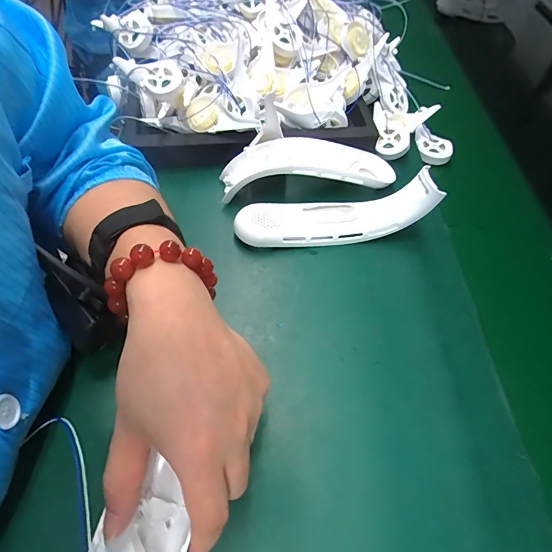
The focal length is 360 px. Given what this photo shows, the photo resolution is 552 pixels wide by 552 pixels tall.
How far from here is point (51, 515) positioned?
237 millimetres

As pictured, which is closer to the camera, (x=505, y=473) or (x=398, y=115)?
(x=505, y=473)

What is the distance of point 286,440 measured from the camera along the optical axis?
0.884 ft

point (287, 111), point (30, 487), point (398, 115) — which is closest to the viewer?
point (30, 487)

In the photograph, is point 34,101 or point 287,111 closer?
point 34,101

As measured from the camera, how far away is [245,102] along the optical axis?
0.398m

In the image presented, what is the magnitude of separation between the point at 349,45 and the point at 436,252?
0.985ft

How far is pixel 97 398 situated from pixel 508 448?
0.308 m

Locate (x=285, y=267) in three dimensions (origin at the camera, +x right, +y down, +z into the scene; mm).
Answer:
(9, -9, 359)

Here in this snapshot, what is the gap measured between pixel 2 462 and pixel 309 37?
542 millimetres

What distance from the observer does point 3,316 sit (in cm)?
20.2

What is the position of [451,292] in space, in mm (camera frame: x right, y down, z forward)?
(160, 15, 329)

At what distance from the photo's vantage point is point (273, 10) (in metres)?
0.463

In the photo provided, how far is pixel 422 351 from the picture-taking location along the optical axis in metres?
0.305

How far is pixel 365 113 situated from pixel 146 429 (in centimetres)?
43.0

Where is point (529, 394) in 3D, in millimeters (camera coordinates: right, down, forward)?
(260, 121, 369)

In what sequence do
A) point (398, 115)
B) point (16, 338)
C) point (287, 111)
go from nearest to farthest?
point (16, 338) → point (287, 111) → point (398, 115)

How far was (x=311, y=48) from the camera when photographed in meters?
0.466

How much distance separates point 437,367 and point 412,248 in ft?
0.418

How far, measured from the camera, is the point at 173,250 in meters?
0.228

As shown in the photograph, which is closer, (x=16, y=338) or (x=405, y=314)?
(x=16, y=338)

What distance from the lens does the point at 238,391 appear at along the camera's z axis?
0.211m

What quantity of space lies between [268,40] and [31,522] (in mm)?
513
